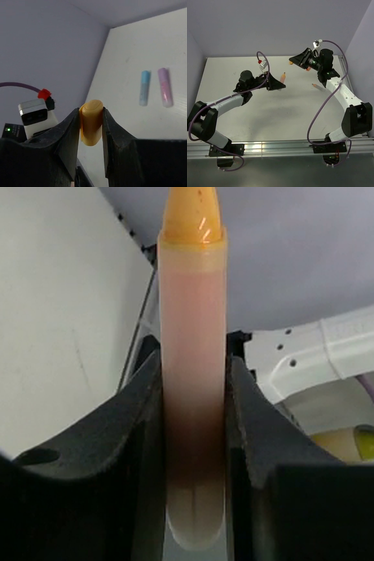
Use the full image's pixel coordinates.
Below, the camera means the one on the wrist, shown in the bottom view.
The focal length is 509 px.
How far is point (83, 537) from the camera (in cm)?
5.5
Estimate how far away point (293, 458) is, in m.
0.08
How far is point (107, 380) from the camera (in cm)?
54.7
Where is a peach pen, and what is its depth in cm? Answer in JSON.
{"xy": [193, 366], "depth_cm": 11.0}
